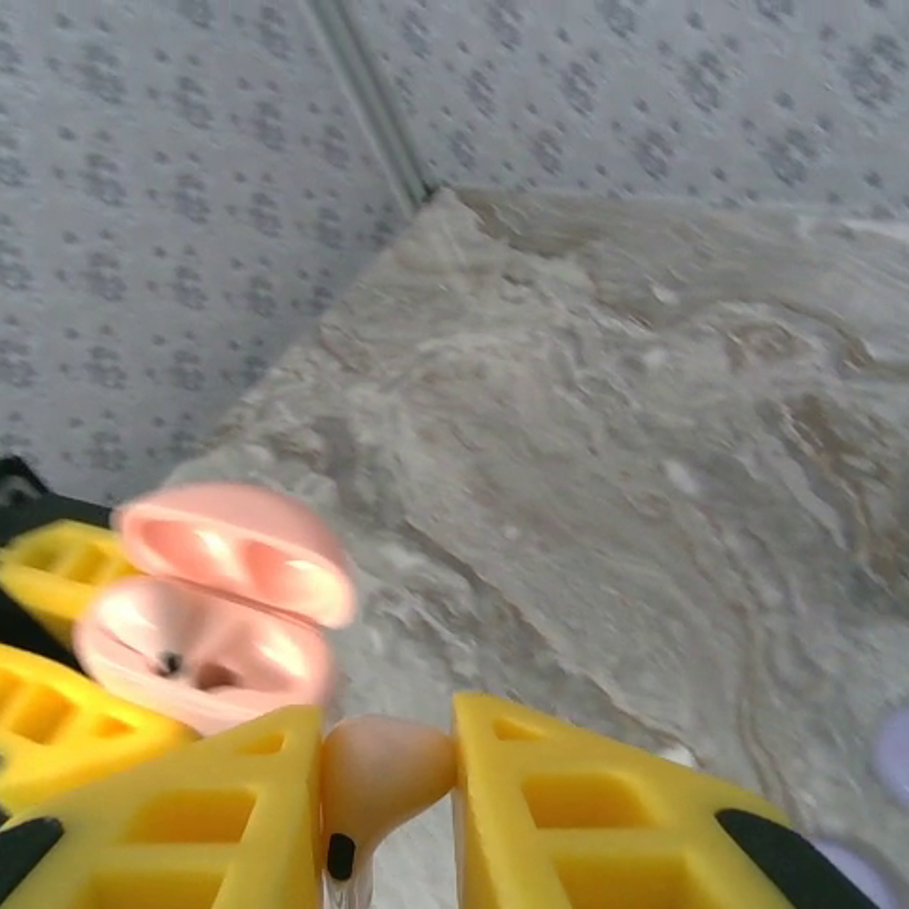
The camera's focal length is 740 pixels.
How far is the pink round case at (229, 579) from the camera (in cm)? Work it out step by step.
Actual size ≈ 4.5 cm
Edges: (181, 720), (262, 487)
Size in pixels = √((262 − 181)² + (720 − 487)²) = 247 px
Distance = focal length × actual size ÷ size in pixels = 740 × 4.5 ÷ 247 = 13.5 cm
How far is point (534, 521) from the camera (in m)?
0.50
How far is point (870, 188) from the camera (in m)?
0.54
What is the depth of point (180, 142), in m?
0.71
